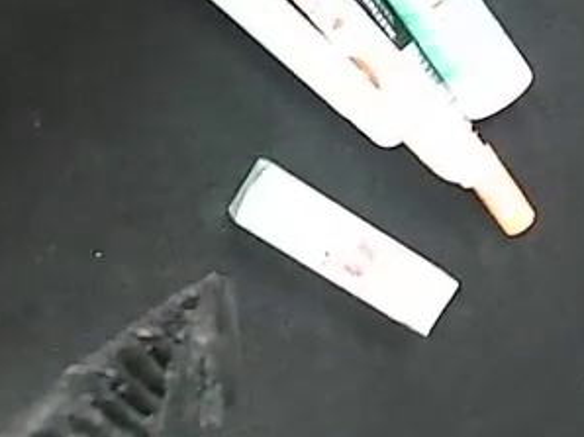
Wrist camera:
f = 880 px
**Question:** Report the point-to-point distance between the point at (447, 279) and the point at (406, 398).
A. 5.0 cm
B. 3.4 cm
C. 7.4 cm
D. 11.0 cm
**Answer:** B

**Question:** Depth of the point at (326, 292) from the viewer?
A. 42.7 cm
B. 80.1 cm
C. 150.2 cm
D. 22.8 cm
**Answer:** D

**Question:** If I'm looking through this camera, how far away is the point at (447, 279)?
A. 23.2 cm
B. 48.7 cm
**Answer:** A

